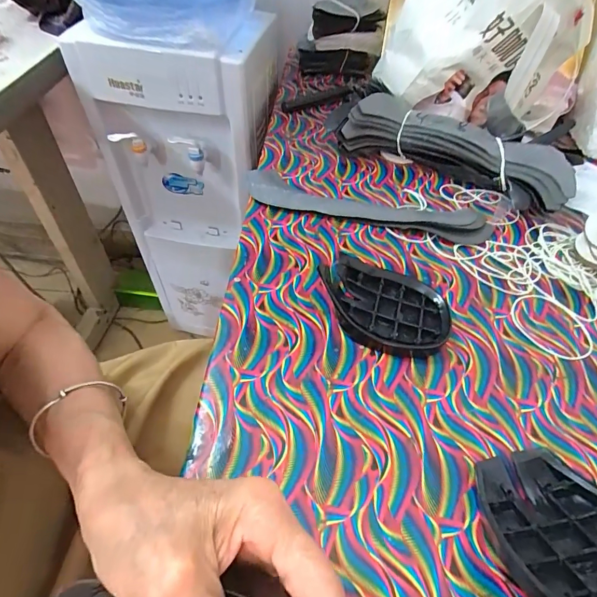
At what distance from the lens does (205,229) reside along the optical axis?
0.860 metres

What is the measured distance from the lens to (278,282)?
410 mm

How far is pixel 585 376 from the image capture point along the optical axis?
14.09 inches

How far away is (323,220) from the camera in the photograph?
1.559ft

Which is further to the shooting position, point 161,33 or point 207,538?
point 161,33

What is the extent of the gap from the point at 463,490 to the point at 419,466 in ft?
0.115

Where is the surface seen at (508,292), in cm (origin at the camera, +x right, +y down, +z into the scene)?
(23.2, -0.7, 42.2)

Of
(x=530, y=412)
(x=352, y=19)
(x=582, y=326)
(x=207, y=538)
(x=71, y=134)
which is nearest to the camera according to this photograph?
(x=207, y=538)

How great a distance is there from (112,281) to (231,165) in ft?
2.252

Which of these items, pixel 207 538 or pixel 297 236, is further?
pixel 297 236

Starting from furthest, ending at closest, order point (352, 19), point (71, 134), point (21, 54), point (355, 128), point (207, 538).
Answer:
point (71, 134), point (352, 19), point (21, 54), point (355, 128), point (207, 538)

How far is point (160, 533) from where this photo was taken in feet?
0.525

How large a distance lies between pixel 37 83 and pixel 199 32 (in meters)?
0.339

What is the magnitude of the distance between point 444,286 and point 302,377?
0.194m

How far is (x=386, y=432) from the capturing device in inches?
12.33

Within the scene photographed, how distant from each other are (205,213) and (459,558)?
0.741 m

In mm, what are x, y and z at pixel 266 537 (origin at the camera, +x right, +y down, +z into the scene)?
(-13, 101, 163)

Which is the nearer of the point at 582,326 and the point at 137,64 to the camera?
the point at 582,326

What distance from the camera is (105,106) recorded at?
65.4 cm

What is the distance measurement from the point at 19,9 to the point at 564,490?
108.7 centimetres

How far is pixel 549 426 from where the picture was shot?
326mm

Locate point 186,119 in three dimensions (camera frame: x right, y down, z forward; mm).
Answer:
(-183, -294, 634)

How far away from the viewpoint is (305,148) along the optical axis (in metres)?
0.589
